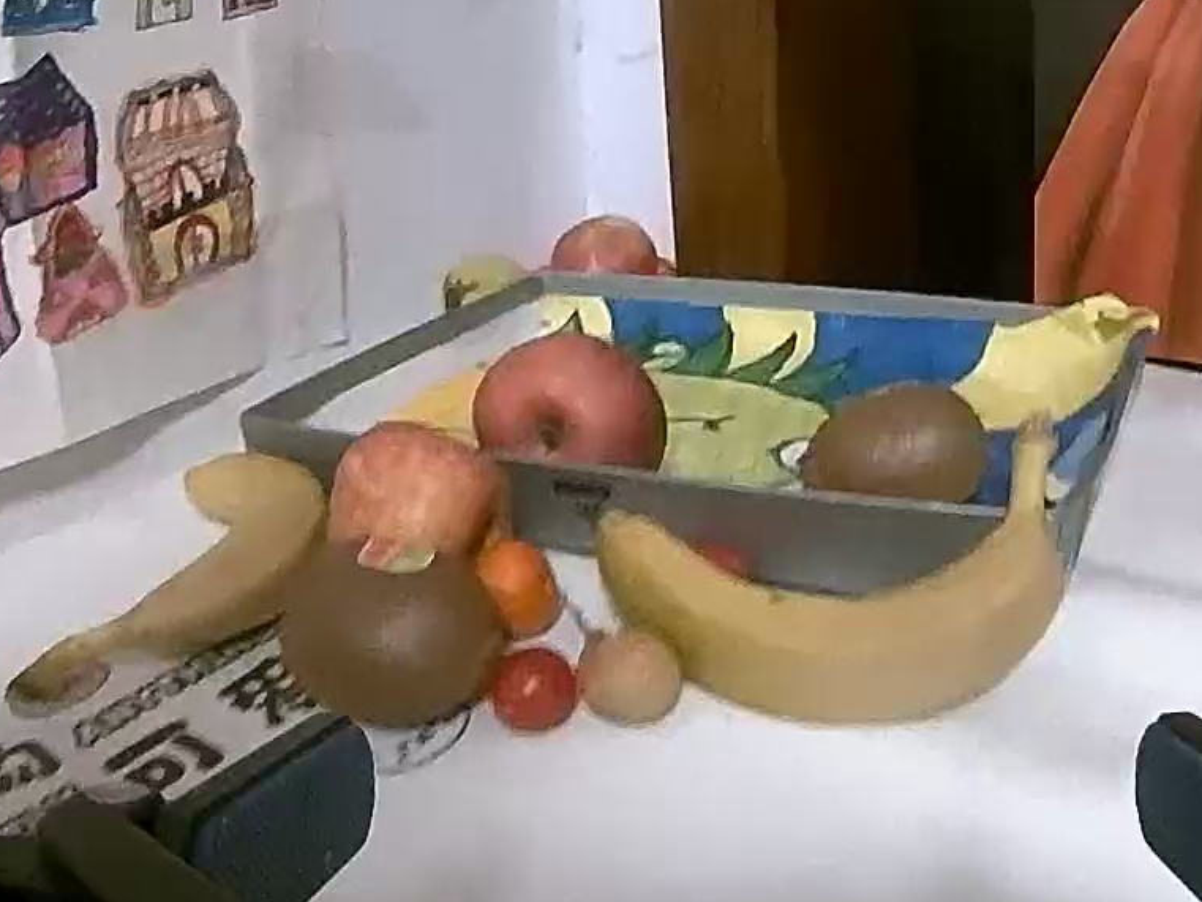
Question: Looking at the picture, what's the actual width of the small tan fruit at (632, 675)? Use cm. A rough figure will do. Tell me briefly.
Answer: roughly 3 centimeters

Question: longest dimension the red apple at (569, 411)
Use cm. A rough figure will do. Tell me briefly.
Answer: Approximately 7 centimeters.

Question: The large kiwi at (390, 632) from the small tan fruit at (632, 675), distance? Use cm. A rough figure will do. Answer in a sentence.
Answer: They're about 7 centimeters apart.

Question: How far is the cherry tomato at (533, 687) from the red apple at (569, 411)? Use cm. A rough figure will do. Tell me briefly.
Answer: ~12 centimeters

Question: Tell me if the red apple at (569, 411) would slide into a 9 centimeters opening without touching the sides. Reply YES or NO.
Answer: YES.

